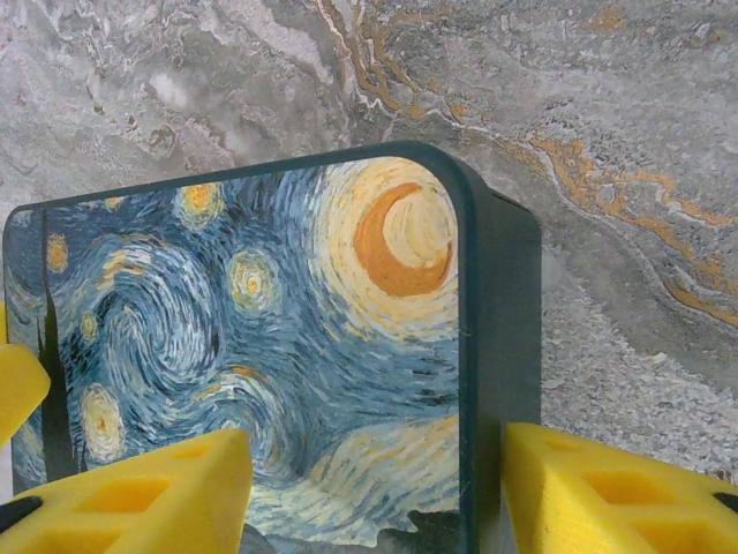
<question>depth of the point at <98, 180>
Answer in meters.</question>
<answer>0.262</answer>
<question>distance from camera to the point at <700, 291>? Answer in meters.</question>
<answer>0.119</answer>
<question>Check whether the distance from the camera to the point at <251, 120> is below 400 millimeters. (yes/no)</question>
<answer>Yes.</answer>
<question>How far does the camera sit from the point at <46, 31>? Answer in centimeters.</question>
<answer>28.5</answer>
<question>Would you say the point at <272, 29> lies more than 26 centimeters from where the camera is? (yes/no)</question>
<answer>No.</answer>
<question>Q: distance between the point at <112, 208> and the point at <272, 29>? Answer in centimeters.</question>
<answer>11.3</answer>
